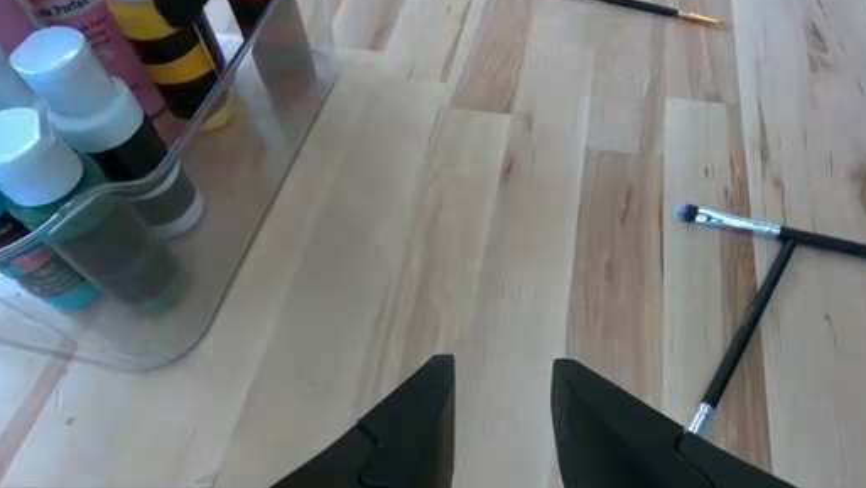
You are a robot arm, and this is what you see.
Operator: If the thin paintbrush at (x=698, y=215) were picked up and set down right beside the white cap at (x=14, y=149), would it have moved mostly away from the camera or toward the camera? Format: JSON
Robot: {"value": "toward the camera"}
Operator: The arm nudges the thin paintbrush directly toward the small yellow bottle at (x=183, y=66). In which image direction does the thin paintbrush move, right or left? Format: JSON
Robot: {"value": "left"}
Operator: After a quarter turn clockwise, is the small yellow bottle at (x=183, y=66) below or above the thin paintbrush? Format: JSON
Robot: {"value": "above"}
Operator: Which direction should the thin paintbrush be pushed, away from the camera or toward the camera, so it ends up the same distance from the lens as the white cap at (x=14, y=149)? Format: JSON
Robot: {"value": "toward the camera"}
